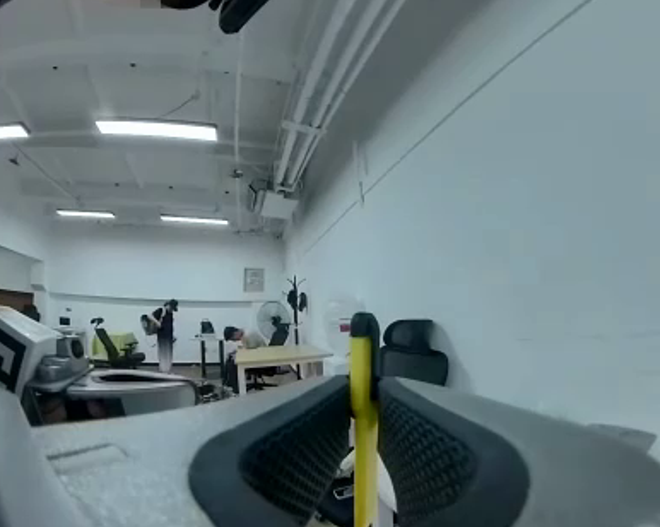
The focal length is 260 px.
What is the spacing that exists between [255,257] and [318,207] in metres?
3.11

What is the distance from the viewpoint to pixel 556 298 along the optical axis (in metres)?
0.64

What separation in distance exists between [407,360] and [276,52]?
2.95m

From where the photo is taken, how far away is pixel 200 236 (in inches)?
225.95

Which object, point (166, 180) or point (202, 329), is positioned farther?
point (202, 329)

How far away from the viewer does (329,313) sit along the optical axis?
208.0 cm

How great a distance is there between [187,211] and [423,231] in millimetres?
5153

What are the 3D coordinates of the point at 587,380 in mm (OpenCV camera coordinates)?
(742, 363, 503)

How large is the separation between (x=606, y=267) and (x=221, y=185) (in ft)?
16.82

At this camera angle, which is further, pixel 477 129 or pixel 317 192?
pixel 317 192

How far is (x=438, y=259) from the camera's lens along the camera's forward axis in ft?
3.98

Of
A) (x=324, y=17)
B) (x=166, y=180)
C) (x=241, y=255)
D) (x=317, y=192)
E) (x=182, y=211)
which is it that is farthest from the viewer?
(x=241, y=255)

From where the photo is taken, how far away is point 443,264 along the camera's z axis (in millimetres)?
1177

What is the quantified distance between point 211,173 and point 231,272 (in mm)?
2425

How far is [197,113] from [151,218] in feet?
11.03

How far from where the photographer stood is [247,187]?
441.5 cm

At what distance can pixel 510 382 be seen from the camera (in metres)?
0.77

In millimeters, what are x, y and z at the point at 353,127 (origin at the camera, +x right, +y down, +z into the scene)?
(205, -1355, 2367)

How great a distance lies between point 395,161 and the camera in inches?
63.89

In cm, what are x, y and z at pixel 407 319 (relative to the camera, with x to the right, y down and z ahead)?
(45.3, 33.2, 145.5)

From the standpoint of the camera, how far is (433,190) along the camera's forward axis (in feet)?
4.15

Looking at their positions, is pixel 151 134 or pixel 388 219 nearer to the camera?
pixel 388 219

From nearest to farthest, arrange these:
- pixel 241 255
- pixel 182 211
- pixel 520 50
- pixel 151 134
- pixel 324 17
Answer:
pixel 520 50 → pixel 324 17 → pixel 151 134 → pixel 182 211 → pixel 241 255
